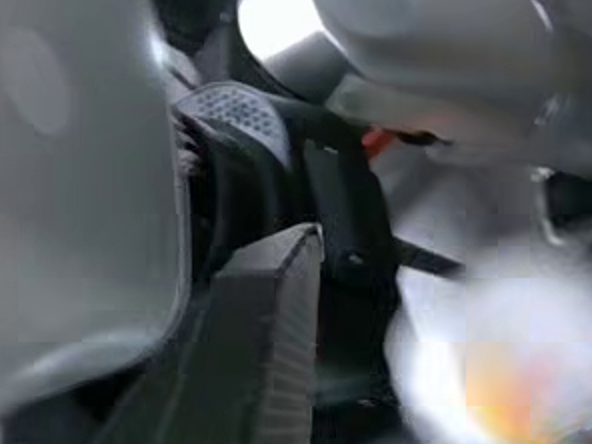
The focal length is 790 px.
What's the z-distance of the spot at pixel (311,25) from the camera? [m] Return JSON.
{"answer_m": 0.383}
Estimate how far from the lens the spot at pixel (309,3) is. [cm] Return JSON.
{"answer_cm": 38.3}
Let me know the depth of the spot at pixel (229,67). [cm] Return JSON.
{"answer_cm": 41.7}
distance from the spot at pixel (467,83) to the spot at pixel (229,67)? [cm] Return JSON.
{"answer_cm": 13.3}
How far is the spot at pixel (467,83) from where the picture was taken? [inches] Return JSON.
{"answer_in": 17.3}
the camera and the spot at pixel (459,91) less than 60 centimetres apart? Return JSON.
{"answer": true}
